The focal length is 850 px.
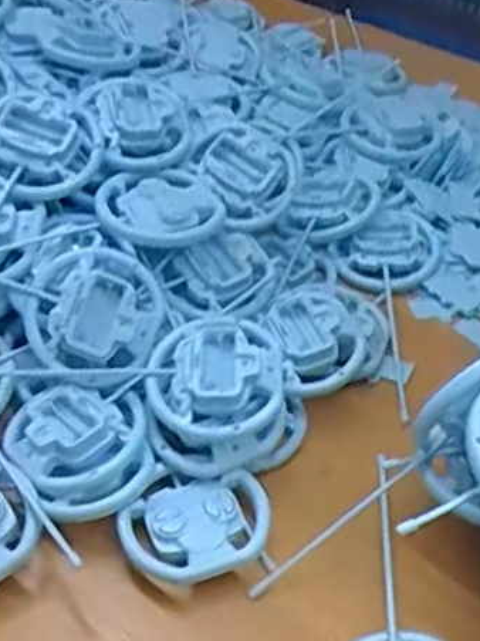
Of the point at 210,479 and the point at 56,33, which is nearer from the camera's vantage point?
the point at 210,479

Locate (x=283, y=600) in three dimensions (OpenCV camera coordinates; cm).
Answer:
(3.0, 19.7, 59.2)

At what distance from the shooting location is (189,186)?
72.2 centimetres

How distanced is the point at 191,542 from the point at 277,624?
0.09 metres

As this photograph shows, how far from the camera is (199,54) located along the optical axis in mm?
933

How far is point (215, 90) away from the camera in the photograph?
89.1cm

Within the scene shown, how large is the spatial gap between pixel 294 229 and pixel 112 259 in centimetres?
24.3

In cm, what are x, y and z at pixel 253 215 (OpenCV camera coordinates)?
(1.2, -9.1, 74.3)

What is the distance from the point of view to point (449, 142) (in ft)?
2.98

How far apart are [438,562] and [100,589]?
0.24 metres

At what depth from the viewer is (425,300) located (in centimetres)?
79.5

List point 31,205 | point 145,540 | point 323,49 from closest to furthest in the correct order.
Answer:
1. point 145,540
2. point 31,205
3. point 323,49

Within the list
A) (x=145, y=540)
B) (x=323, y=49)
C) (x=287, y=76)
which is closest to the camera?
(x=145, y=540)

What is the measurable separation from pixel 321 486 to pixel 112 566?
168 mm

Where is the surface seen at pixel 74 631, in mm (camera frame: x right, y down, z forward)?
(-112, 211, 568)

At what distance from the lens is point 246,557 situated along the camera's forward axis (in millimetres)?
563

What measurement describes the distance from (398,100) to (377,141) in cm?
13.1

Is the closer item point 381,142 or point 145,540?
point 145,540

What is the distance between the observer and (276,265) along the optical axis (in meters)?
0.75

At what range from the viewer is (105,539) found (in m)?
0.60

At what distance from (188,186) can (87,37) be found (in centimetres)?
23.2

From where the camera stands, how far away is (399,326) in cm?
78.0

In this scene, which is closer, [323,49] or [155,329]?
[155,329]
